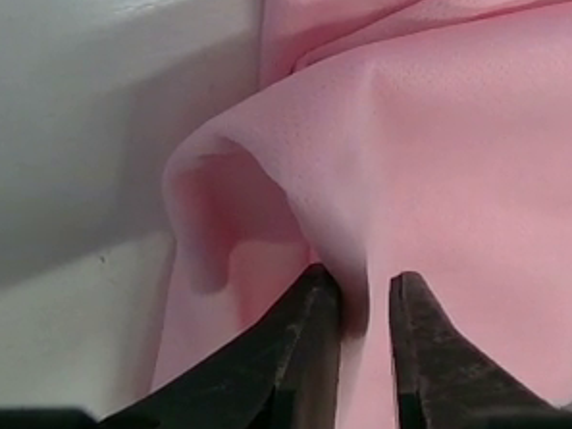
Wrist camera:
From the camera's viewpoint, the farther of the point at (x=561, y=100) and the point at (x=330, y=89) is the point at (x=561, y=100).
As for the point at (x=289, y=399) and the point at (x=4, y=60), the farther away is the point at (x=4, y=60).
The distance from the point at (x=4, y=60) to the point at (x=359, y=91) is 5.8 cm.
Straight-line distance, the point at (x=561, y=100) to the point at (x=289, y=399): 11.6 cm.
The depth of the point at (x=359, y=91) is 13.7 cm.
